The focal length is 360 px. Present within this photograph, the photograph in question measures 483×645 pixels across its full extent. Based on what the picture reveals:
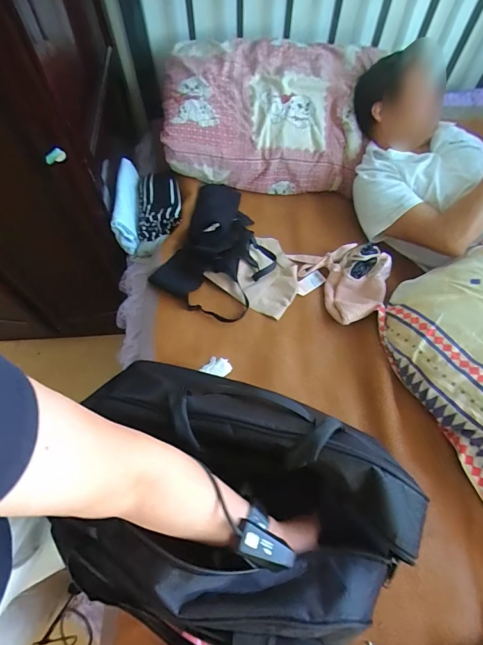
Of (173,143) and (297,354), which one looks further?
(173,143)

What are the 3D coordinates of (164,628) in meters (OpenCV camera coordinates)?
(-0.101, 0.398, 0.466)

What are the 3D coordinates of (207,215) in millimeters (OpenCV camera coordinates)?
(-92, -286, 957)

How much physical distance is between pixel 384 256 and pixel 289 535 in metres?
0.70

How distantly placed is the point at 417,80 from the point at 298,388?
0.87 meters

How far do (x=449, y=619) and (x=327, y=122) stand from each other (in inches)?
45.88

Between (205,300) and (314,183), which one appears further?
(314,183)

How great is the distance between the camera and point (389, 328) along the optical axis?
840mm

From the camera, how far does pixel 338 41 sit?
115.1 cm

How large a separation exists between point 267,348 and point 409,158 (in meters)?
0.64

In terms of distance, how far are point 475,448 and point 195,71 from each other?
1.18 metres

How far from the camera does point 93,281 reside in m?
1.15

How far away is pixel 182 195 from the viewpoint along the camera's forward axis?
1.03m

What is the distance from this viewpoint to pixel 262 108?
1014 mm

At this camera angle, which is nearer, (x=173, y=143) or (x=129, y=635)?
(x=129, y=635)

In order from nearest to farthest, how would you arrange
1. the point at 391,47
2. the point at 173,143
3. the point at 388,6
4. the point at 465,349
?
the point at 465,349 → the point at 173,143 → the point at 388,6 → the point at 391,47

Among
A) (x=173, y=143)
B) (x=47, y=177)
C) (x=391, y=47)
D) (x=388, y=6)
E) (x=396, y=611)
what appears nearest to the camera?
(x=396, y=611)

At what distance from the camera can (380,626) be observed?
2.021 ft

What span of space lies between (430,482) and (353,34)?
1.31 metres

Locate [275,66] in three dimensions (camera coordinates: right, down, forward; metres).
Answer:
(0.100, -0.760, 1.061)

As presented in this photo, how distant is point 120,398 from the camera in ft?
1.70

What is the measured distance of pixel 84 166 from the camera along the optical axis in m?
0.78

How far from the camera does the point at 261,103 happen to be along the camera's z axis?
40.08 inches
